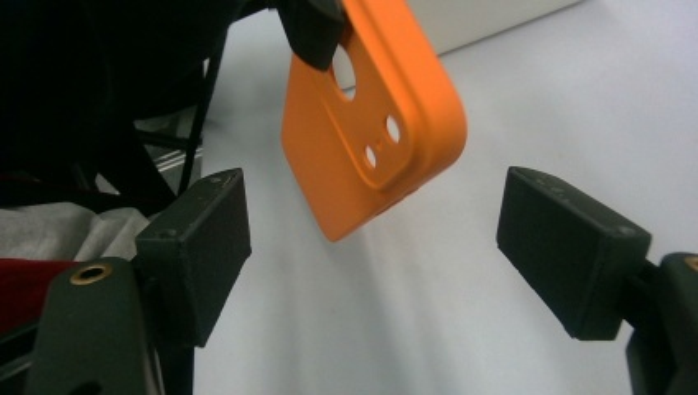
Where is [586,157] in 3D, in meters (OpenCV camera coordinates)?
(0.164, -0.028, 0.245)

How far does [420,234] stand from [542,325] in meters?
0.089

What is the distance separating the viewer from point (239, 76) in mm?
418

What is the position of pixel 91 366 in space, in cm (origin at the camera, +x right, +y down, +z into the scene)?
(-3.5, 2.3, 4.8)

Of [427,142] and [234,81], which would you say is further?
[234,81]

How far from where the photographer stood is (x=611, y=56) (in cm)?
28.6

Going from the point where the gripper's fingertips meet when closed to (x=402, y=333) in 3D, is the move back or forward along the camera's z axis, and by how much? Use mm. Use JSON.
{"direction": "forward", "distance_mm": 105}

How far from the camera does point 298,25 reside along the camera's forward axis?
0.317 feet

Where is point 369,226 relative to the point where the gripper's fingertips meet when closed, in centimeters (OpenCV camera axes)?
(0.7, 1.5, 15.2)

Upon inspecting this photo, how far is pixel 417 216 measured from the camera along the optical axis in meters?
0.257

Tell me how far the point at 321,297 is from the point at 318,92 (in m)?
0.156

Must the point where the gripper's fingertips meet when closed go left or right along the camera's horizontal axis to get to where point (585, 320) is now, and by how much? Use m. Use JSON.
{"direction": "right", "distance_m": 0.040}

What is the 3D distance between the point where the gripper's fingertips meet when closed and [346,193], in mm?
36

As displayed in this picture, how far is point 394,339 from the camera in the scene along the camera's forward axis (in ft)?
0.709

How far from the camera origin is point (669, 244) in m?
0.202

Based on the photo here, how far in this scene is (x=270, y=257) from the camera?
27.2 centimetres

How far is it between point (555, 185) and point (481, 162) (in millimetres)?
189

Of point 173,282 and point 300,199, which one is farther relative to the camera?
point 300,199

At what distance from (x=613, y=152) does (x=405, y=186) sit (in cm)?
21.4

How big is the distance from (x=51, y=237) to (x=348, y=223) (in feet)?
0.829

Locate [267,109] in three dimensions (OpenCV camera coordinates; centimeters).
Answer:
(-8.4, -9.1, 37.1)

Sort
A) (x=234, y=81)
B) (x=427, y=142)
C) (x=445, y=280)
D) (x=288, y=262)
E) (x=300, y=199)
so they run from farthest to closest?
1. (x=234, y=81)
2. (x=300, y=199)
3. (x=288, y=262)
4. (x=445, y=280)
5. (x=427, y=142)

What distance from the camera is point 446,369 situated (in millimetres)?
200

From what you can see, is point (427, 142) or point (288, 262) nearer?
point (427, 142)

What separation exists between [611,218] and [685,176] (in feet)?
0.708

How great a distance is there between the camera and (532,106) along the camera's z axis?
0.922 feet

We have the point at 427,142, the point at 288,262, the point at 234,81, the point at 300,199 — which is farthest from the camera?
the point at 234,81
